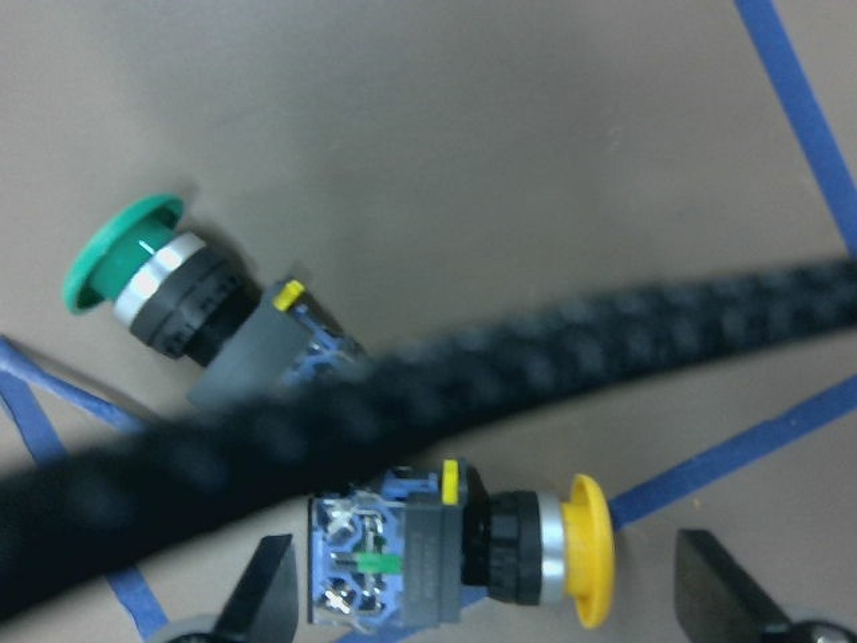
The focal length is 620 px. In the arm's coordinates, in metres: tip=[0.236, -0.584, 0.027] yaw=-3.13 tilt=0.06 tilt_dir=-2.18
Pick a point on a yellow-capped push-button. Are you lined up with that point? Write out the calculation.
Yellow-capped push-button: at (462, 549)
Spot straight below the gripper: (480, 546)
Offset right in the image: about -0.004 m
Offset up in the image: about 0.001 m
Image right, in the arm's axes = (cos(yaw), sin(yaw)) = (cos(-3.13), sin(-3.13)) = (-1.000, -0.012)
Image up, in the arm's axes = (-sin(yaw), cos(yaw)) = (0.012, -1.000)
Move = offset right * image right + offset up * image up = -0.004 * (-1.000, -0.012) + 0.001 * (0.012, -1.000) = (0.004, -0.001) m
Target = tip + move = (0.236, -0.584) + (0.004, -0.001) = (0.240, -0.585) m
Distance to move = sqrt(0.004^2 + (-0.001)^2) = 0.004 m
Lined up (within 0.02 m)? 0.004 < 0.02, so yes
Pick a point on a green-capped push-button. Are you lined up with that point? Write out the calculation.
Green-capped push-button: at (176, 302)
Spot straight below the gripper: (480, 546)
Offset right in the image: about -0.073 m
Offset up in the image: about 0.065 m
Image right, in the arm's axes = (cos(yaw), sin(yaw)) = (cos(-3.13), sin(-3.13)) = (-1.000, -0.012)
Image up, in the arm's axes = (-sin(yaw), cos(yaw)) = (0.012, -1.000)
Move = offset right * image right + offset up * image up = -0.073 * (-1.000, -0.012) + 0.065 * (0.012, -1.000) = (0.074, -0.064) m
Target = tip + move = (0.236, -0.584) + (0.074, -0.064) = (0.310, -0.648) m
Distance to move = sqrt(0.074^2 + (-0.064)^2) = 0.098 m
Lined up (within 0.02 m)? 0.098 >= 0.02, so no
